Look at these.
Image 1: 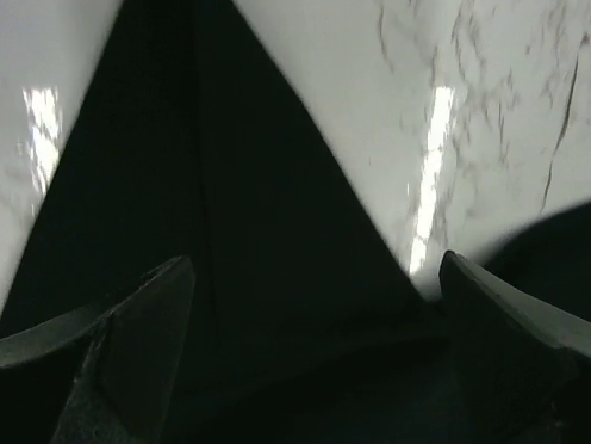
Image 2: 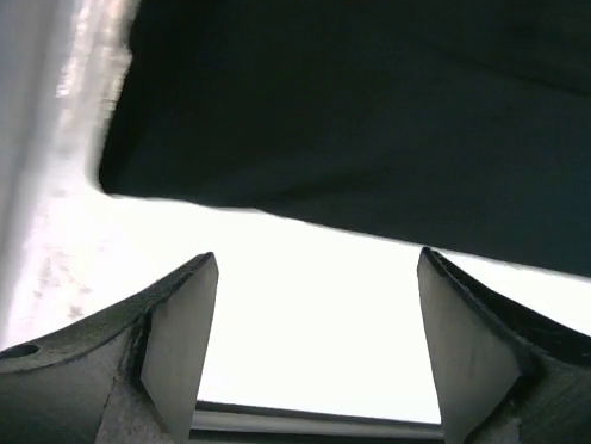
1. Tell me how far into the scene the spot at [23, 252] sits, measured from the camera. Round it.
Approx. 0.20 meters
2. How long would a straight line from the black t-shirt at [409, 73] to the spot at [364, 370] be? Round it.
Approx. 0.18 meters
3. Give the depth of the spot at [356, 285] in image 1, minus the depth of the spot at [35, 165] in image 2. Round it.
0.06 meters
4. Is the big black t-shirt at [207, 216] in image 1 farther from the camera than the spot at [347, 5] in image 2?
Yes
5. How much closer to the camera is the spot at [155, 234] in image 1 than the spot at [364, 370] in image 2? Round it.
0.07 meters
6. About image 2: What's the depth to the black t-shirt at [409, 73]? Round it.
Approx. 0.17 meters
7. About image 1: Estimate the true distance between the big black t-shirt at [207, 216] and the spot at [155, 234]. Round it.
Approx. 0.02 meters
